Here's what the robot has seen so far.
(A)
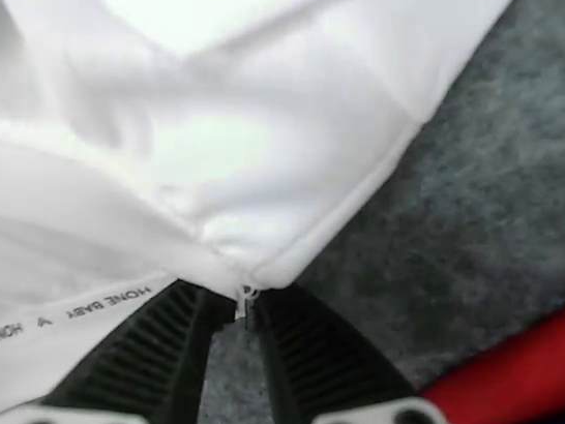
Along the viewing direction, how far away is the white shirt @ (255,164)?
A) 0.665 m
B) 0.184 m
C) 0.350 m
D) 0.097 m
D
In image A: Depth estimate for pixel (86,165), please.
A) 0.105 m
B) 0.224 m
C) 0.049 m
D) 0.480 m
A
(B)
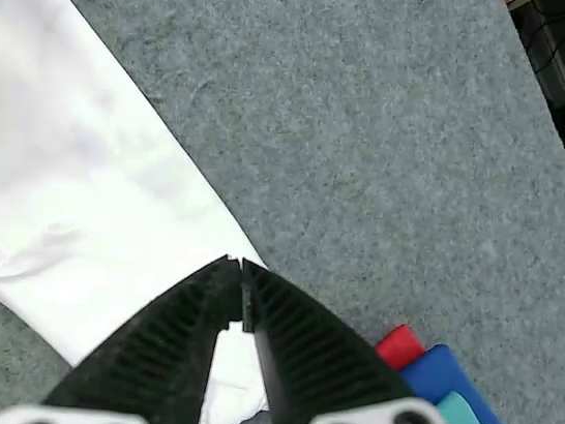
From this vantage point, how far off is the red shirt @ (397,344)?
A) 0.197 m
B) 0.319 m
B
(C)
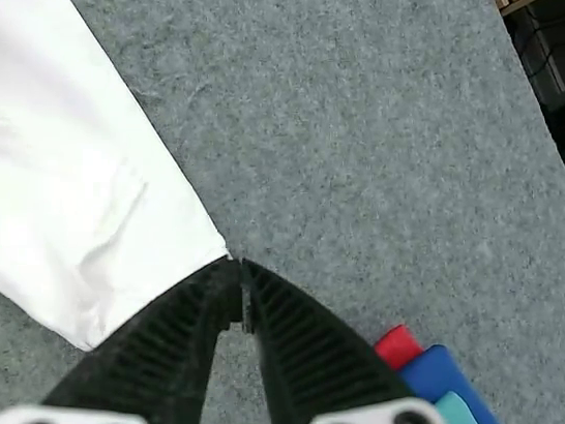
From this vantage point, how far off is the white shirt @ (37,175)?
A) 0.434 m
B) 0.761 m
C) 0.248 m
C
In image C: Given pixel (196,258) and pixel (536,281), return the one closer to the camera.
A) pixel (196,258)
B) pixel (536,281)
A
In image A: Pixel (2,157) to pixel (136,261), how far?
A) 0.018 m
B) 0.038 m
B
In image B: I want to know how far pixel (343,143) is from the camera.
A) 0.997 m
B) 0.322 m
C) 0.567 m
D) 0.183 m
B
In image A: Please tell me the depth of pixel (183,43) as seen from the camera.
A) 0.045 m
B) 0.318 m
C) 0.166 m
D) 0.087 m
D
